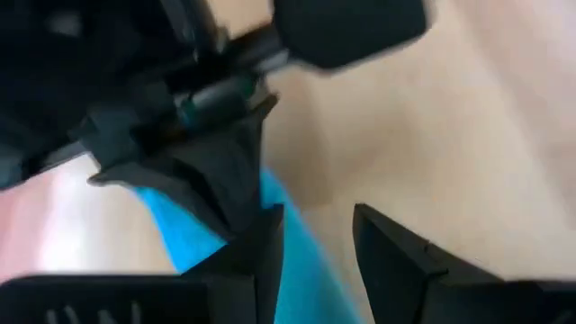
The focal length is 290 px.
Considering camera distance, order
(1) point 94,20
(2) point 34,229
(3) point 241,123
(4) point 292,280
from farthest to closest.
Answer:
(2) point 34,229 → (4) point 292,280 → (3) point 241,123 → (1) point 94,20

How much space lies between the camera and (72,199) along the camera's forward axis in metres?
0.235

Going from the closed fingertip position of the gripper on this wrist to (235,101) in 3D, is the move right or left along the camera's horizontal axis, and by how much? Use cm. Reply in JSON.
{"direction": "left", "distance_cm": 3.2}

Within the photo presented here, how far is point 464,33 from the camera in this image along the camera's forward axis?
0.165 meters

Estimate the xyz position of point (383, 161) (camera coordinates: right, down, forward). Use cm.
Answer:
(5.0, -0.2, 15.7)

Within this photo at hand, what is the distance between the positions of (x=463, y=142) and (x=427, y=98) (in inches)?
1.24

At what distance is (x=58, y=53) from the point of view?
0.068 meters

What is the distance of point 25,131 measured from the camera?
0.088 meters

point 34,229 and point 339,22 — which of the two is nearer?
point 339,22

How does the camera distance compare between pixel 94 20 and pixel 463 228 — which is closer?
pixel 94 20

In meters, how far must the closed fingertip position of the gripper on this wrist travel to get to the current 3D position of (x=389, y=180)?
0.061

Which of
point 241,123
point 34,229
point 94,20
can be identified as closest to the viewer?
point 94,20

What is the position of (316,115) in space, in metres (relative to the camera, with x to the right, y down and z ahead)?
(0.016, -0.030, 0.181)

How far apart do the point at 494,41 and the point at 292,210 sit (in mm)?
144

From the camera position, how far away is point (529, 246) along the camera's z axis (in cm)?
12.3

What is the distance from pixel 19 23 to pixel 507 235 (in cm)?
17.8

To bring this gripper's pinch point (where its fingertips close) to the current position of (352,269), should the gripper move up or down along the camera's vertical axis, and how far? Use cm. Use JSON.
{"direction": "down", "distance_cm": 3.3}

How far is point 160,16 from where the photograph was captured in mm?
66

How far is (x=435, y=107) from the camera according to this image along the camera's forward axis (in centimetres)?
15.7

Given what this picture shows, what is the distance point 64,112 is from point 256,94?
64 millimetres

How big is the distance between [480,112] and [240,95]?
122mm

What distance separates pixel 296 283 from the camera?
147 mm

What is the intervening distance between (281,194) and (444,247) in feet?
0.282

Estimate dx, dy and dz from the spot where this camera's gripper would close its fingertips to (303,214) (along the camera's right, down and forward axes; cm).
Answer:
(-0.3, 0.9, 5.3)

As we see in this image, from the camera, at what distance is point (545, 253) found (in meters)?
0.120

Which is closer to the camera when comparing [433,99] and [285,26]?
[285,26]

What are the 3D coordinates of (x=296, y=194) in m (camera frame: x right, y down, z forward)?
(0.003, 0.017, 0.168)
